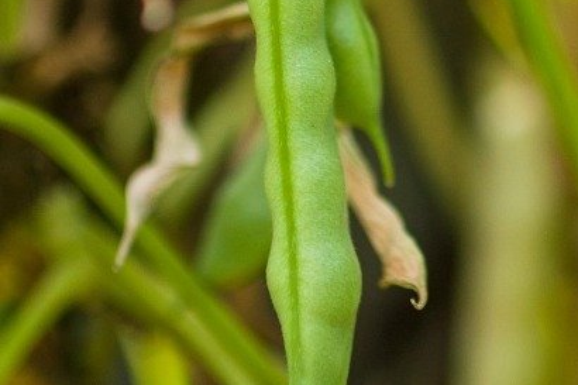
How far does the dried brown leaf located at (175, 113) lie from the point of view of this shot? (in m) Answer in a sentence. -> The dried brown leaf located at (175, 113) has a depth from the camera of 0.336 m.
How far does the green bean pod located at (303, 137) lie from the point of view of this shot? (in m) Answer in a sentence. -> The green bean pod located at (303, 137) has a depth from the camera of 0.279 m.
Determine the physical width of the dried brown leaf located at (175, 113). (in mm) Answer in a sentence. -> To grasp the dried brown leaf located at (175, 113), the gripper must open about 10 mm.
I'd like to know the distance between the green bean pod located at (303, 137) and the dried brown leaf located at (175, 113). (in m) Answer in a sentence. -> The segment joining the green bean pod located at (303, 137) and the dried brown leaf located at (175, 113) has a length of 0.062 m.
